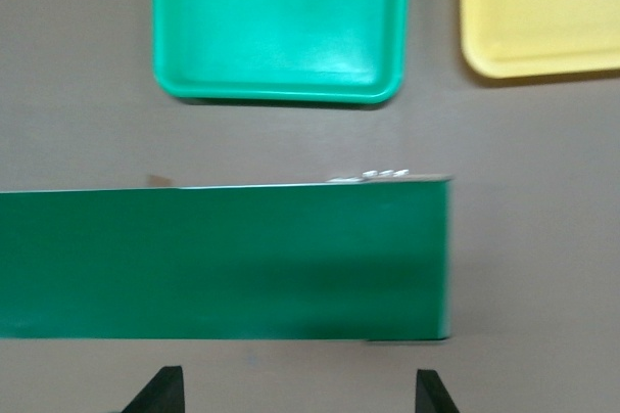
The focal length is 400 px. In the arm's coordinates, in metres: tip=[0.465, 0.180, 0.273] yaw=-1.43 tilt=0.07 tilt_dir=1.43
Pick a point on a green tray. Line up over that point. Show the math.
Green tray: pixel (328, 260)
Where the gripper would land: (331, 278)
Gap right in the picture ≈ -0.004 m
Gap up in the picture ≈ 0.017 m
Picture right, in the arm's axes = (cos(yaw), sin(yaw)) = (cos(-1.43), sin(-1.43)) = (0.140, -0.990)
Picture up, in the arm's axes = (-sin(yaw), cos(yaw)) = (0.990, 0.140)
Move = gap right × picture right + gap up × picture up = -0.004 × (0.140, -0.990) + 0.017 × (0.990, 0.140) = (0.016, 0.006) m
Target = tip + move = (0.465, 0.180) + (0.016, 0.006) = (0.481, 0.186) m
Length of the move = √(0.016² + 0.006²) = 0.017 m
Lined up already (within 0.02 m)? 0.017 < 0.02, so yes
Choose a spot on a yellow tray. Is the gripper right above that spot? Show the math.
Yellow tray: pixel (518, 32)
Where the gripper would land: (331, 278)
Gap right in the picture ≈ 0.188 m
Gap up in the picture ≈ 0.239 m
Picture right, in the arm's axes = (cos(yaw), sin(yaw)) = (cos(-1.43), sin(-1.43)) = (0.140, -0.990)
Picture up, in the arm's axes = (-sin(yaw), cos(yaw)) = (0.990, 0.140)
Move = gap right × picture right + gap up × picture up = 0.188 × (0.140, -0.990) + 0.239 × (0.990, 0.140) = (0.263, -0.153) m
Target = tip + move = (0.465, 0.180) + (0.263, -0.153) = (0.728, 0.027) m
Length of the move = √(0.263² + (-0.153)²) = 0.304 m
Lined up (within 0.02 m)? 0.304 ≥ 0.02, so no
